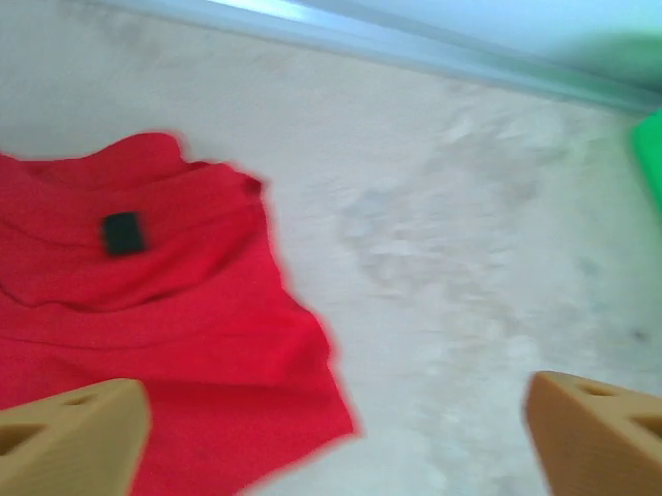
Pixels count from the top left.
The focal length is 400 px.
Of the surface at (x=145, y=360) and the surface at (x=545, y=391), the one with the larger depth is the surface at (x=145, y=360).
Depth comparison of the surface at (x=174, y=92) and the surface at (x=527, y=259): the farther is the surface at (x=527, y=259).
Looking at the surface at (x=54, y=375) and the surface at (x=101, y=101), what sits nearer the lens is the surface at (x=54, y=375).
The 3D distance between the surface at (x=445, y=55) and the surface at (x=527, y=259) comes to 20.5 cm.
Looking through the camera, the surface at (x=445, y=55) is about 37.8 cm away.
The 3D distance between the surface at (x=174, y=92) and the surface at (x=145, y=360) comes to 16.1 cm.
